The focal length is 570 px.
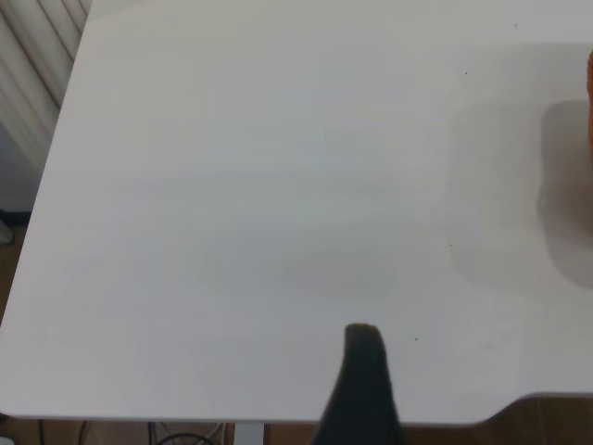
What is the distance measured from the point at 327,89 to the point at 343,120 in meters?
0.04

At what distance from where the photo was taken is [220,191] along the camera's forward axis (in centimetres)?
55.5

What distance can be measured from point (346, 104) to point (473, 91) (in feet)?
0.43

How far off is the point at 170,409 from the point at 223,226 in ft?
0.56

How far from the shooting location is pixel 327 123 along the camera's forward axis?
586 mm

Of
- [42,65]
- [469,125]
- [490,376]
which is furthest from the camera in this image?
[42,65]

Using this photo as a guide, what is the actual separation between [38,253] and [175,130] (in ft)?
0.59

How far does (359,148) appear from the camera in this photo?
0.57m

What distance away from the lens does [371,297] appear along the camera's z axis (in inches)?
19.48

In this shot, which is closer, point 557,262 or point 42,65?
point 557,262

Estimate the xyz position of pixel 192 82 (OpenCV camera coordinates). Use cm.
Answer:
(-12.1, -16.0, 62.3)

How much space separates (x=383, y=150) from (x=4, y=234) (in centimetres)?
91.3

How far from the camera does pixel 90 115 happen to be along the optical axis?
1.999 ft

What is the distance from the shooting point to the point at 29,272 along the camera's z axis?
0.53 meters

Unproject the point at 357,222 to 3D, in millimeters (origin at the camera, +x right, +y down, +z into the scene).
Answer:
(51, -6, 530)

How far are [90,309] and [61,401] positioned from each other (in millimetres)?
80

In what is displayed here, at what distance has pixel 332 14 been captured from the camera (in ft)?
2.16

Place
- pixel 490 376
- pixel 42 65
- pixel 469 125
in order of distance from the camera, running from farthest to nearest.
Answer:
pixel 42 65 → pixel 469 125 → pixel 490 376

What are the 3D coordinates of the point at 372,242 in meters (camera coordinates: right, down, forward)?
(0.063, 0.012, 0.520)

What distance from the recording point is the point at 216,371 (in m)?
0.47

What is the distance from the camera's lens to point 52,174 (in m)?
0.58

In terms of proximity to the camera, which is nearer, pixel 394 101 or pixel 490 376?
pixel 490 376
